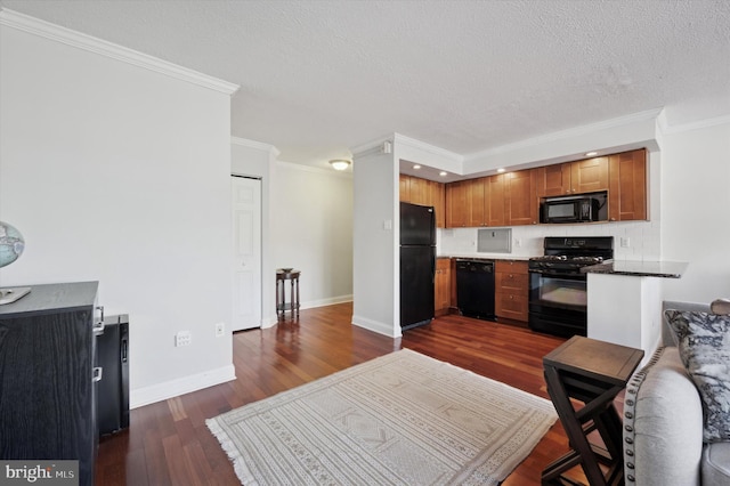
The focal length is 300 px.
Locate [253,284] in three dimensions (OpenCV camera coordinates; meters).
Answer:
(-1.57, 0.59, 4.30)

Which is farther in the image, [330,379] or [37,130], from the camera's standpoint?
[330,379]

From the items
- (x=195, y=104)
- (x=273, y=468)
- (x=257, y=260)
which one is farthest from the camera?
(x=257, y=260)

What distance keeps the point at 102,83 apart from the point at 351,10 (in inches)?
71.6

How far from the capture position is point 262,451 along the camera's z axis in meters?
1.75

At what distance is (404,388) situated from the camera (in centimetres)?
250

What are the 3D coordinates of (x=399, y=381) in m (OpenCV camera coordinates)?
(0.30, 1.20, 2.63)

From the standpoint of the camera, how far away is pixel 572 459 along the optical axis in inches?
58.2

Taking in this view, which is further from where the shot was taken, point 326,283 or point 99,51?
point 326,283

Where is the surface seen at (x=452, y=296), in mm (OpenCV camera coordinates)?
(1479, 899, 5148)

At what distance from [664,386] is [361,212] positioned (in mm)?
3644

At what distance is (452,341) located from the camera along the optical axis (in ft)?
12.1

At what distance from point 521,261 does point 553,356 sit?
3.20 meters

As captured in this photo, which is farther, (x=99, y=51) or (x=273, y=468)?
(x=99, y=51)

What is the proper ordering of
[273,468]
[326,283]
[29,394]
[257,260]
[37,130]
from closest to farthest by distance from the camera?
1. [29,394]
2. [273,468]
3. [37,130]
4. [257,260]
5. [326,283]

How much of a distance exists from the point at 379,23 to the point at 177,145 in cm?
177

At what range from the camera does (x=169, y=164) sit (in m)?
2.38

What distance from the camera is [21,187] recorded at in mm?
1878

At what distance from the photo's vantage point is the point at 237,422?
2.02 metres

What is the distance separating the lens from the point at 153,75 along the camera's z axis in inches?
91.4

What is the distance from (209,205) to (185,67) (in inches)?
43.0

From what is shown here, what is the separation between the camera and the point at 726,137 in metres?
3.39

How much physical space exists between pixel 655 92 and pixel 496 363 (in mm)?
2904
